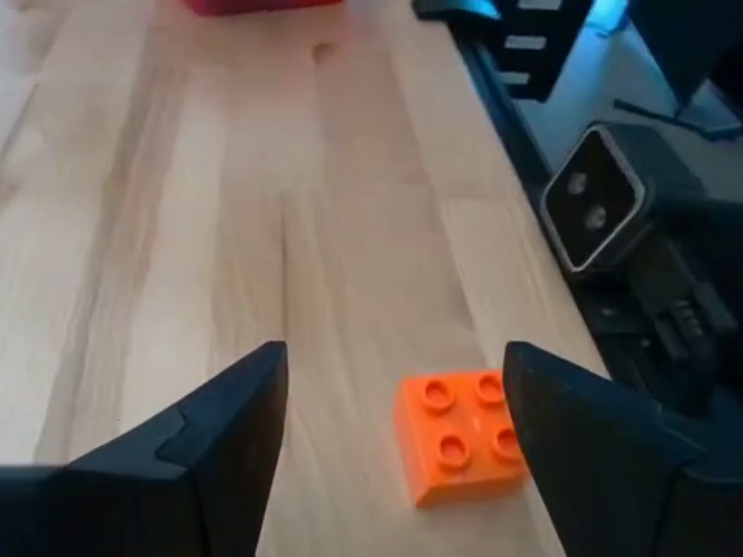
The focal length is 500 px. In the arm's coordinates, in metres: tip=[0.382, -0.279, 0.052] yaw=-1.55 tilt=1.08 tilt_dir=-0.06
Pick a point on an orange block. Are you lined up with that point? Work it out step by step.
Orange block: pixel (457, 438)
Spot straight below the gripper: (353, 466)
Offset right in the image ≈ 0.025 m
Offset up in the image ≈ 0.000 m
Image right, in the arm's axes = (cos(yaw), sin(yaw)) = (cos(-1.55), sin(-1.55)) = (0.021, -1.000)
Image up, in the arm's axes = (-sin(yaw), cos(yaw)) = (1.000, 0.021)
Move = offset right × image right + offset up × image up = 0.025 × (0.021, -1.000) + 0.000 × (1.000, 0.021) = (0.001, -0.025) m
Goal = tip + move = (0.382, -0.279) + (0.001, -0.025) = (0.383, -0.304) m
Distance to move = √(0.001² + (-0.025)²) = 0.025 m
Lined up (within 0.02 m)? 0.025 ≥ 0.02, so no
